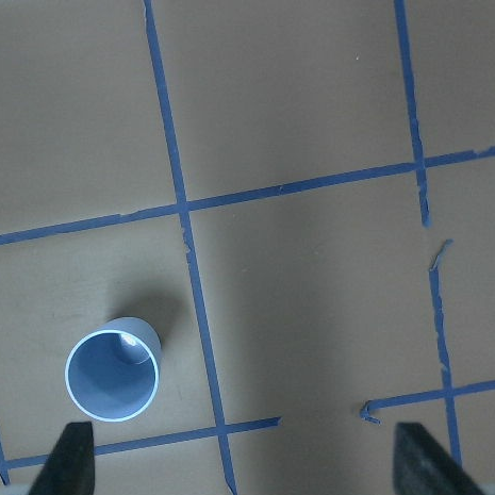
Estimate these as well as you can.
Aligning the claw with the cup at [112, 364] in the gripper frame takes 11 cm to the left and 9 cm down.
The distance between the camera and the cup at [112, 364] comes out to 50 cm.
